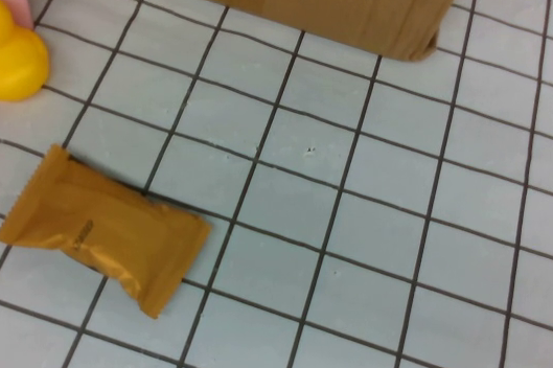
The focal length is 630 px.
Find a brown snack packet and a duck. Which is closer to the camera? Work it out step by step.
Brown snack packet: pixel (141, 243), depth ≈ 29.2 cm
Duck: pixel (2, 55), depth ≈ 32.4 cm
Compare the depths: 29.2 < 32.4
Closer: brown snack packet
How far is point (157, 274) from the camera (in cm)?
29.3
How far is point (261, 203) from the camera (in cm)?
33.2
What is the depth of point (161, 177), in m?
0.332
